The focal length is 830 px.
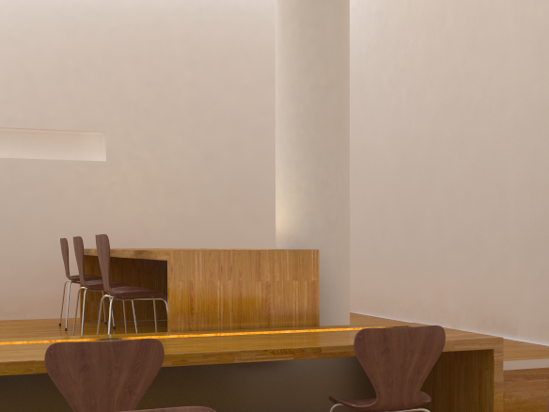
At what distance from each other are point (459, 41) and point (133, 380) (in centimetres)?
432

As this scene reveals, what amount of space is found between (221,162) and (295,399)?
408 centimetres

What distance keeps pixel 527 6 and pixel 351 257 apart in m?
3.08

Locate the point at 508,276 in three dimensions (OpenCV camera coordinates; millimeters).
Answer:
(1569, 471, 5589)

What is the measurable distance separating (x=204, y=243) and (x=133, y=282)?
98 cm

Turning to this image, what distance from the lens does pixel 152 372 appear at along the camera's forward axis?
109 inches

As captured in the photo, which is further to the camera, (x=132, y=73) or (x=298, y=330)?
(x=132, y=73)

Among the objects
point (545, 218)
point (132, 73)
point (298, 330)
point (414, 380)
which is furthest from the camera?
point (132, 73)

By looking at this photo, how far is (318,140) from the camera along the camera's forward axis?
183 inches

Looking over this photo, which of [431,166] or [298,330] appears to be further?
[431,166]

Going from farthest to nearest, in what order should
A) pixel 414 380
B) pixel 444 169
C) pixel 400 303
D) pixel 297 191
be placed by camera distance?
1. pixel 400 303
2. pixel 444 169
3. pixel 297 191
4. pixel 414 380

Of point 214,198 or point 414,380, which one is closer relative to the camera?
point 414,380

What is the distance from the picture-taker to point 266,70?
26.3 feet

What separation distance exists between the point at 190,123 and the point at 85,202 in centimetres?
121

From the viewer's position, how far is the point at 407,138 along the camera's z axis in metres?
6.90

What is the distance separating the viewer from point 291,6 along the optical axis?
4711 mm

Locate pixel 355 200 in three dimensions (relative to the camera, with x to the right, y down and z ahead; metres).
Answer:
(0.76, -0.05, 7.78)

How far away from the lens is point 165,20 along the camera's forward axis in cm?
769

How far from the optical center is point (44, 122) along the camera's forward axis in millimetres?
7261

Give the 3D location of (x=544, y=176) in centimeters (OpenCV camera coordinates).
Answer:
(170, -18, 527)

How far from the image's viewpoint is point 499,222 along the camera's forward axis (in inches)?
224

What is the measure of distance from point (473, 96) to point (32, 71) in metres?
3.72

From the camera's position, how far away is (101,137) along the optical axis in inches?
301
